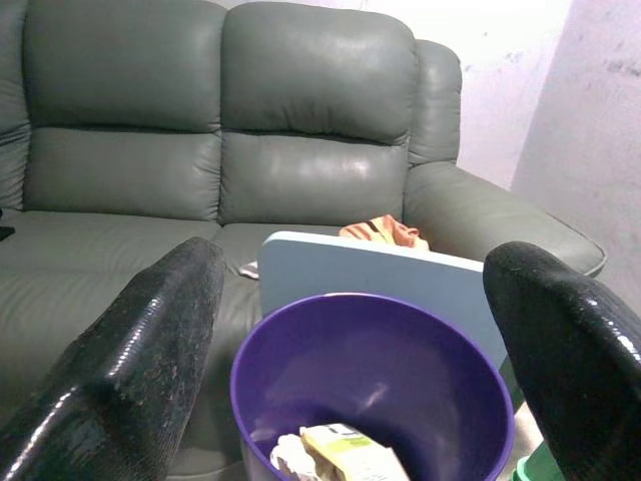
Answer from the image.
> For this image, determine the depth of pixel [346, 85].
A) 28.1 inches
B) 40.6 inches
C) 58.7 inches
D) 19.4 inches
B) 40.6 inches
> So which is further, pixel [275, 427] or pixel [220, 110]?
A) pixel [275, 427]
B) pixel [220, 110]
B) pixel [220, 110]
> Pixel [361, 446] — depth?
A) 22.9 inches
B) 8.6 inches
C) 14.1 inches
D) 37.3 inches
A) 22.9 inches
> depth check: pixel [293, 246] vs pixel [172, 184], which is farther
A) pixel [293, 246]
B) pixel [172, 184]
B) pixel [172, 184]
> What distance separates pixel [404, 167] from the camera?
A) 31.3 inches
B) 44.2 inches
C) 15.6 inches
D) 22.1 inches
B) 44.2 inches
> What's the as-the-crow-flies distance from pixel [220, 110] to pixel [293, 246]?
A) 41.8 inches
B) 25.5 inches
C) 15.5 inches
B) 25.5 inches
